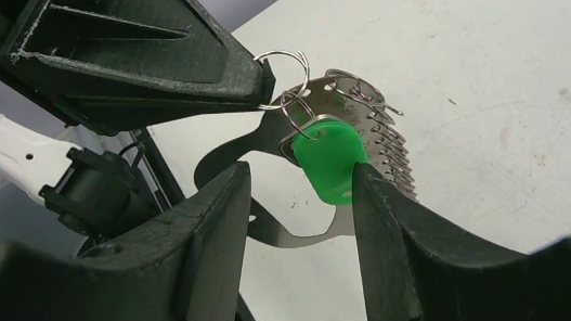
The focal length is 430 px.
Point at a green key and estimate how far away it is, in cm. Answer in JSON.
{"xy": [328, 155], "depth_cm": 13.8}
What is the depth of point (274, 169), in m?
0.56
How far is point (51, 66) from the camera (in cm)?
13.9
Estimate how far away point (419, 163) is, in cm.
50.4
